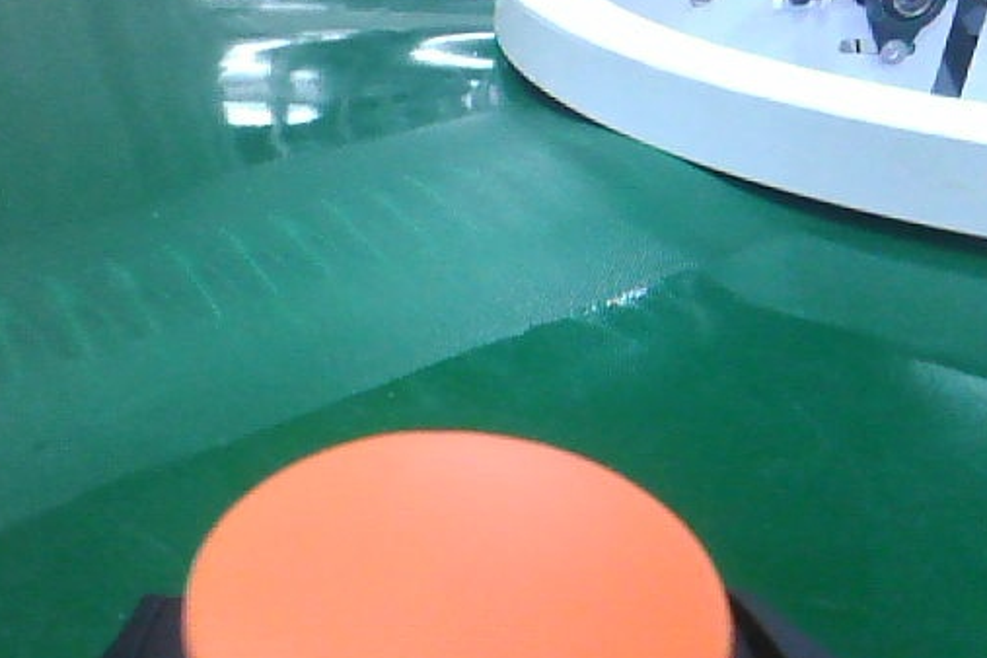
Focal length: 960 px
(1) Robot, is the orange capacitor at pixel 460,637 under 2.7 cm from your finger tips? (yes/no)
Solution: no
